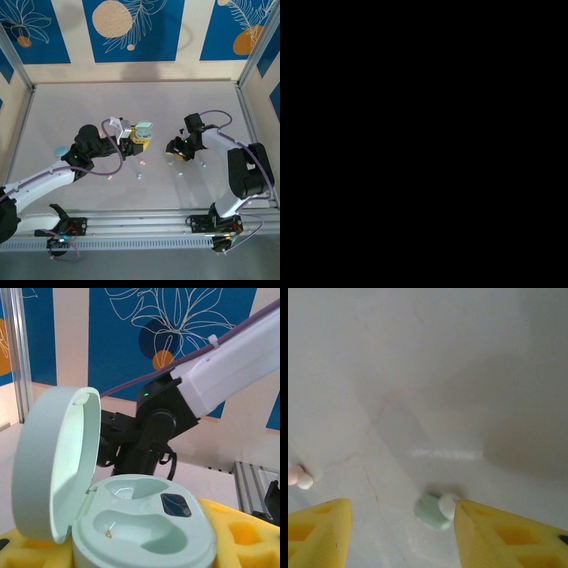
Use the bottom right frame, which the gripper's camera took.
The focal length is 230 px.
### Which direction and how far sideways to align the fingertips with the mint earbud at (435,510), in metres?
Right 0.018 metres

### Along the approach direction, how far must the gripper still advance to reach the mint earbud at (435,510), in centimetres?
2.3 centimetres

